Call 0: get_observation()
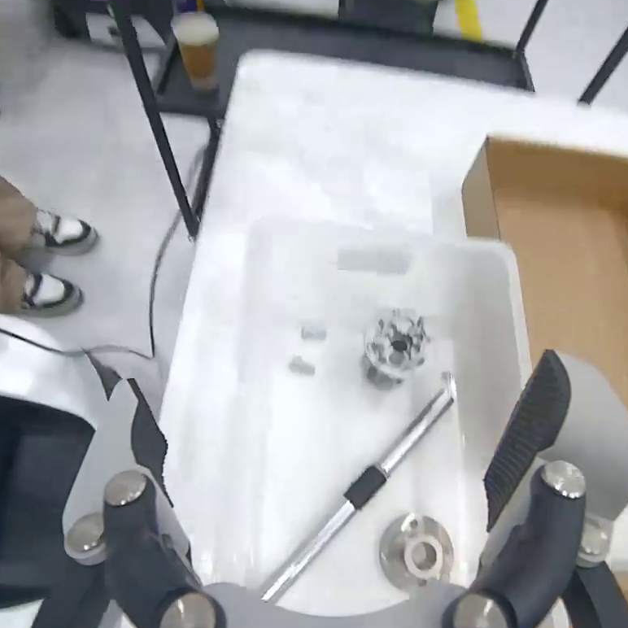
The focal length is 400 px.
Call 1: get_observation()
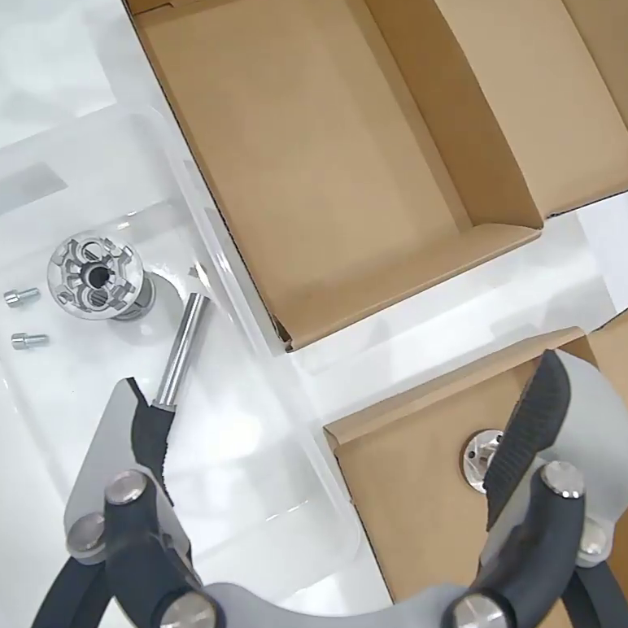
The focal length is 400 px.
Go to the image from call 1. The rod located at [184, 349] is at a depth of 31 centimetres.
